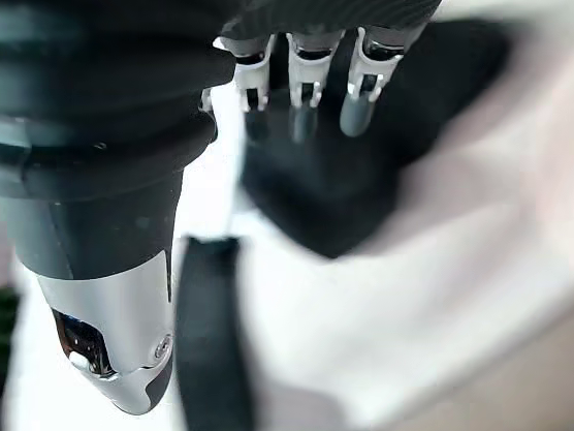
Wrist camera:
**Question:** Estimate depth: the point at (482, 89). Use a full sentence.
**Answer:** From the lens, the point at (482, 89) is about 277 mm away.

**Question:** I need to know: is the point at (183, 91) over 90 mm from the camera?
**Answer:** no

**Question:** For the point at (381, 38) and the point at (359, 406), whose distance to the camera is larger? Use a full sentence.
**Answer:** Checking the point at (381, 38) against the point at (359, 406), the farther from the camera turns out to be the point at (359, 406).

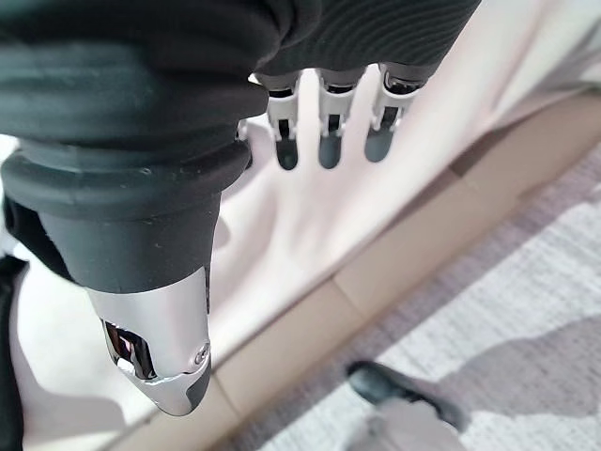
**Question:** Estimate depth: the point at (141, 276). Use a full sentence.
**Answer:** From the lens, the point at (141, 276) is about 66 mm away.

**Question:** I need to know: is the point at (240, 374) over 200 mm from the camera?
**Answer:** yes

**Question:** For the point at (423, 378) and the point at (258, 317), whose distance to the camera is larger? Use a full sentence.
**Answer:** Checking the point at (423, 378) against the point at (258, 317), the farther from the camera turns out to be the point at (423, 378).

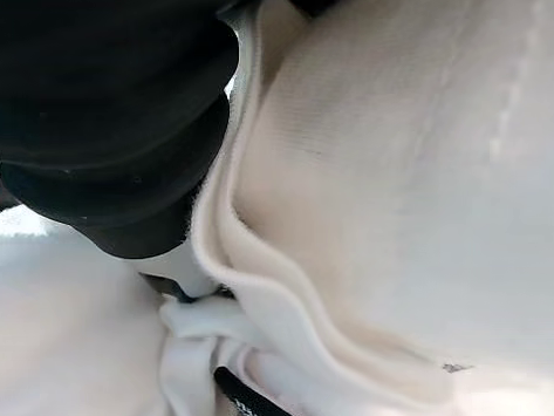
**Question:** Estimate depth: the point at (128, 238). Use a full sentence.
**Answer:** From the lens, the point at (128, 238) is about 69 mm away.

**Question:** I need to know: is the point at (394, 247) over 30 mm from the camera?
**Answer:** yes

